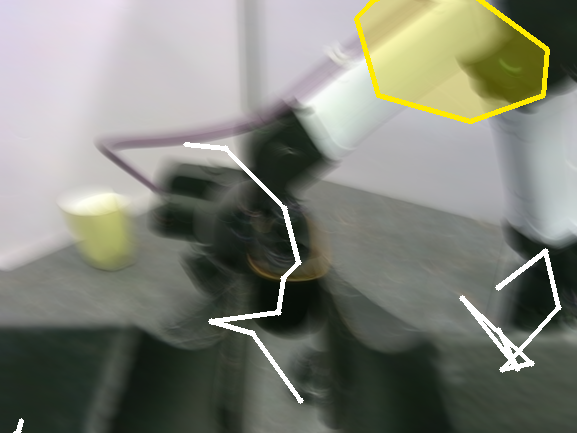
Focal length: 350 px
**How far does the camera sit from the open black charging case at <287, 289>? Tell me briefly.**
About 4.3 in.

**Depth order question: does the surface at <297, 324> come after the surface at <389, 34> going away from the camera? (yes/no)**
No.

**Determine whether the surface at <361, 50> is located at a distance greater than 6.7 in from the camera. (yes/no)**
Yes.

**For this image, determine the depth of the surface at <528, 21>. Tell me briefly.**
It's about 10.7 in away.

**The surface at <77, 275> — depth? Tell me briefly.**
About 22.5 in.

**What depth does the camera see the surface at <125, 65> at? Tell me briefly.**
27.5 in, roughly.

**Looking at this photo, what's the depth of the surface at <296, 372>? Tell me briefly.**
I'd say 15.7 in.

